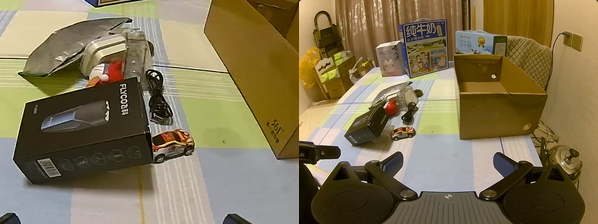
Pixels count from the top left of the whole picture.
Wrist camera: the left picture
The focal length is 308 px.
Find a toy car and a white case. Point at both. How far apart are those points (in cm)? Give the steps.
Toy car: pixel (172, 145), depth ~ 34.7 cm
White case: pixel (104, 53), depth ~ 40.1 cm
Difference across the image ~ 14.8 cm
Depth difference = 40.1 - 34.7 = 5.4 cm
Total distance = sqrt(difference across the image**2 + depth difference**2) = sqrt(14.8**2 + 5.4**2) = 15.8 cm
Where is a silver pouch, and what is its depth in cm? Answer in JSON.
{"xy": [73, 47], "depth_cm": 41.1}
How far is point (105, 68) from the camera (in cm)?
39.1
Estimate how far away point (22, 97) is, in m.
0.40
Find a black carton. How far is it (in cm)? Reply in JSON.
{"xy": [85, 133], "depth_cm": 27.4}
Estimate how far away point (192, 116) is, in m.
0.42
